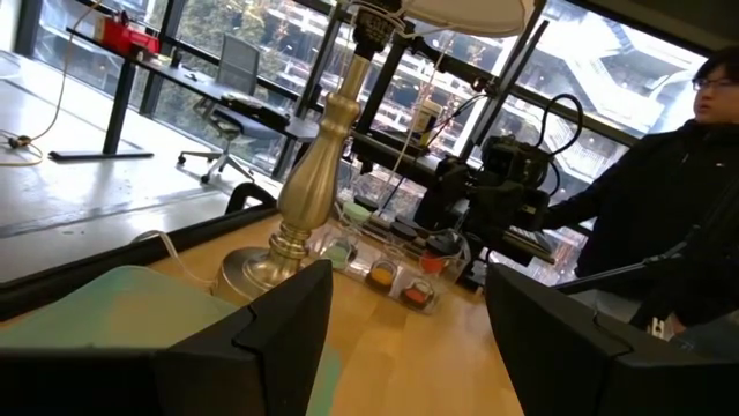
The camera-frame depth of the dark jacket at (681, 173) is 116 cm.
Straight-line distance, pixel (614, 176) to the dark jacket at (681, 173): 24 cm.
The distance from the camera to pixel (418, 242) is 60 cm.
